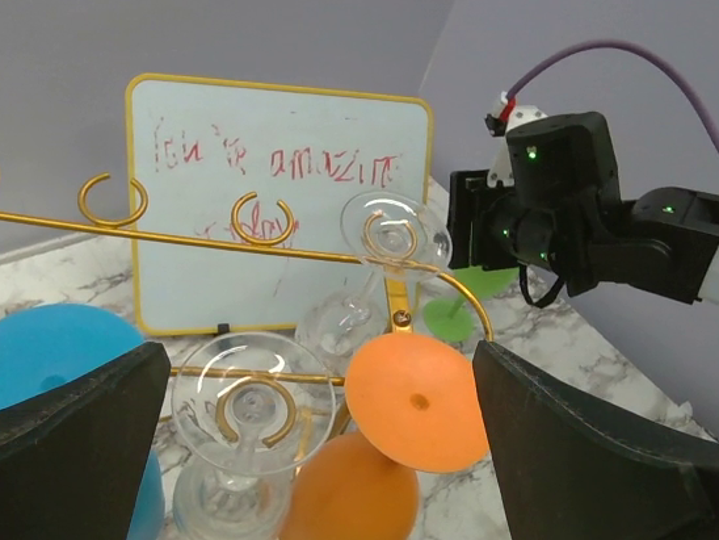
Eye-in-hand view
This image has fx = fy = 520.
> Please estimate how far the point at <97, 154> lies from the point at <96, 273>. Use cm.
14.6
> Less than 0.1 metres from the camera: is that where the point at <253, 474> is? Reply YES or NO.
NO
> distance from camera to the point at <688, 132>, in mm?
666
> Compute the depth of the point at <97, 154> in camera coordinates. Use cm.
60.7
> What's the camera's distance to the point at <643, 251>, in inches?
14.5
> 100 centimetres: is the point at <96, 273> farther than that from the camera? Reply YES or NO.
NO
